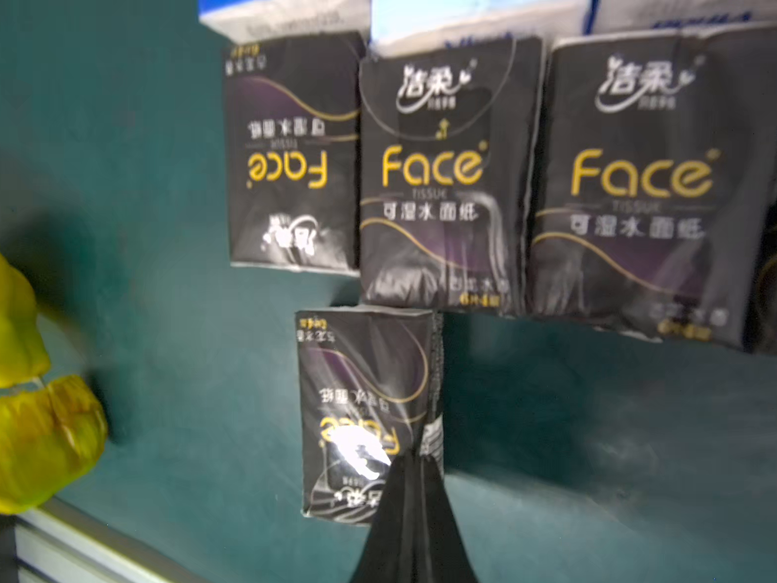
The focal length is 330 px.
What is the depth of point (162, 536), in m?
0.167
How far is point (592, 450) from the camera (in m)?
0.105
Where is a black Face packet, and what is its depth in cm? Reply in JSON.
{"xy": [664, 108], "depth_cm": 7.1}
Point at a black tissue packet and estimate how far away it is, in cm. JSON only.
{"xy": [450, 104], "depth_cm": 8.2}
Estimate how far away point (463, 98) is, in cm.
8.1
